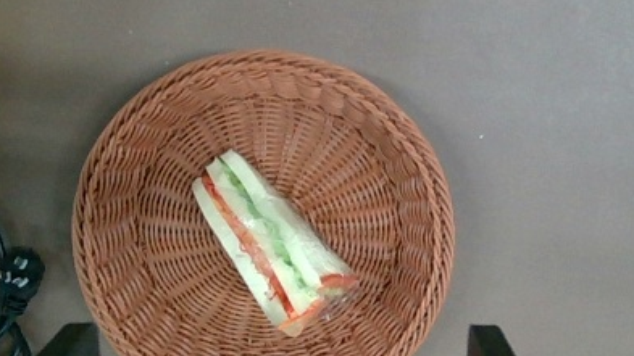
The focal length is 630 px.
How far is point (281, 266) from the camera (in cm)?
42.1
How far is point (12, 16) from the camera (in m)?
0.511
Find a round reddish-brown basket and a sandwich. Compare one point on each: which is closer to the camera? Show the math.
Round reddish-brown basket: at (137, 223), depth ≈ 52.0 cm
Sandwich: at (271, 244), depth ≈ 43.3 cm
Comparison: 43.3 < 52.0
Closer: sandwich
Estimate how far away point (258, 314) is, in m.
0.529
